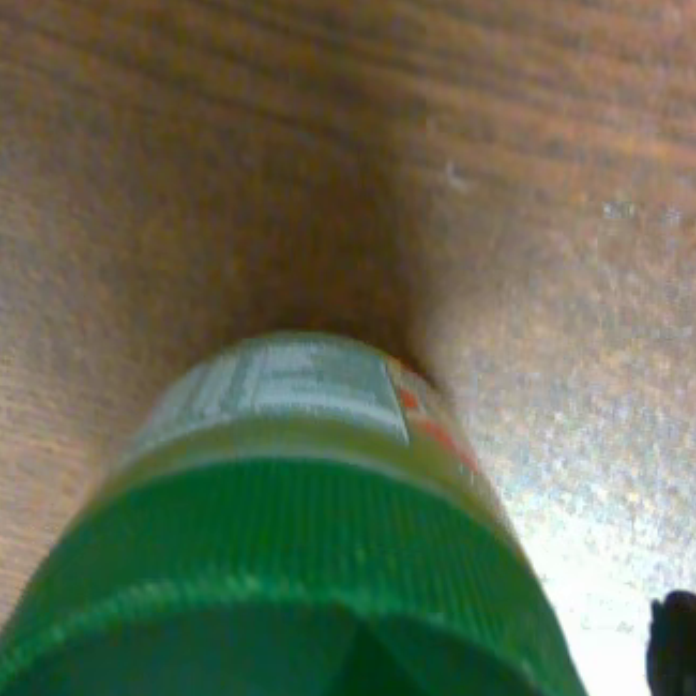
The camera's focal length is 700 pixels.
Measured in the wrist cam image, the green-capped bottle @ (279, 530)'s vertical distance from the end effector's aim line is 0.03 m up.
